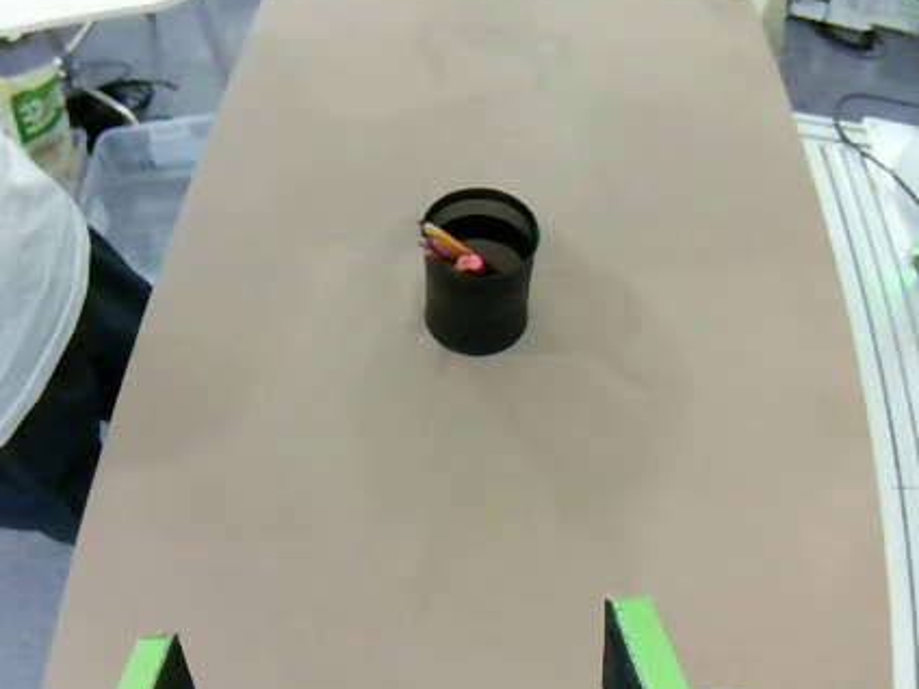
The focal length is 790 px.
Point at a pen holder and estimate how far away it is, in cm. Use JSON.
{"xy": [475, 310], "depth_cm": 55.0}
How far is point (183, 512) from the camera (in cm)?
55.6
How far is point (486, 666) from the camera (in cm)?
49.2
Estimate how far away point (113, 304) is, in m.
0.891
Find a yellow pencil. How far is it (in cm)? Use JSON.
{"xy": [428, 228], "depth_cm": 51.9}
